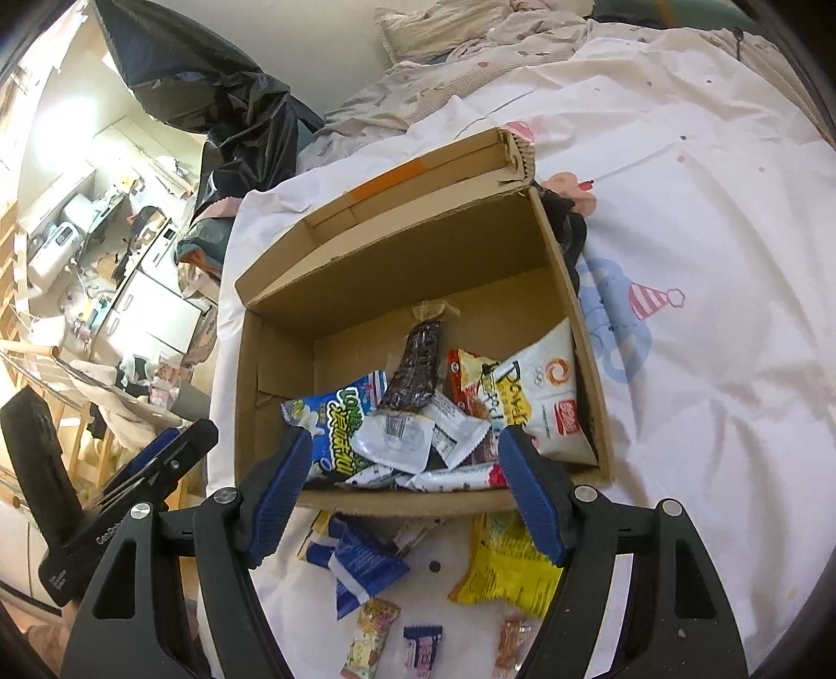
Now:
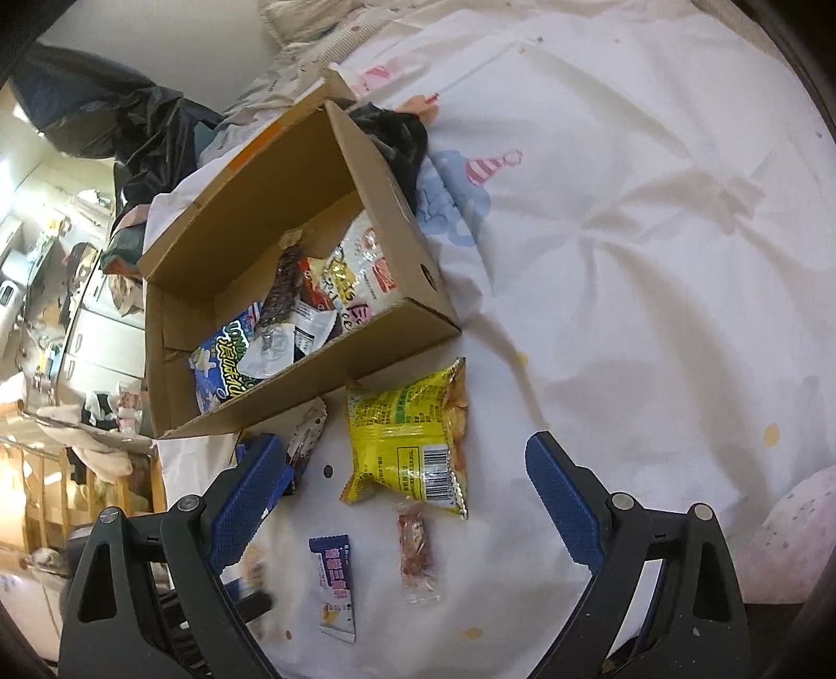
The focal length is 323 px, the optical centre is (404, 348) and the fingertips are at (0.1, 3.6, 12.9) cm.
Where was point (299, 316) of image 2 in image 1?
[440, 413]
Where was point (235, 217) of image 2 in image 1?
[378, 273]
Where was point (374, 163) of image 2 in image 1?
[564, 275]
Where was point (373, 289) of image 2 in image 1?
[549, 428]
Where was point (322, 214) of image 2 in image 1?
[471, 294]
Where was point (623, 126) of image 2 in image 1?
[768, 290]
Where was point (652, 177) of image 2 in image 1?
[783, 360]
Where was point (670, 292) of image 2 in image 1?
[766, 471]
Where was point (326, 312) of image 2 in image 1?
[474, 419]
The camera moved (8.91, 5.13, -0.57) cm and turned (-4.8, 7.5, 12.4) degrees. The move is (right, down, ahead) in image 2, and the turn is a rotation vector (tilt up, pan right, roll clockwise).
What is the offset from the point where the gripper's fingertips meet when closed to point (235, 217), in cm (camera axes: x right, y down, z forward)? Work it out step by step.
Match in image 1: (378, 273)
Lens distortion: too large to triangulate
Depth by eye ~ 25.7 cm
Right of the camera ~ -16.0 cm
Down from the camera ~ -12.4 cm
From the fingertips = (right, down, depth) - fingertips = (-16.0, -12.4, 25.7) - (0.1, 3.6, 12.9) = (-16.1, -16.0, 12.8) cm
Between the fingers? no
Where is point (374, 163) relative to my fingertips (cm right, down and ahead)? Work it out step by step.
Match in image 1: (564, 275)
Lens distortion: too large to triangulate
Depth by eye ~ 21.0 cm
Right of the camera ~ -2.2 cm
Down from the camera ~ -13.7 cm
From the fingertips = (right, down, depth) - fingertips = (-2.2, -13.7, 21.0) - (0.1, 3.6, 12.9) = (-2.3, -17.3, 8.1) cm
Between the fingers? no
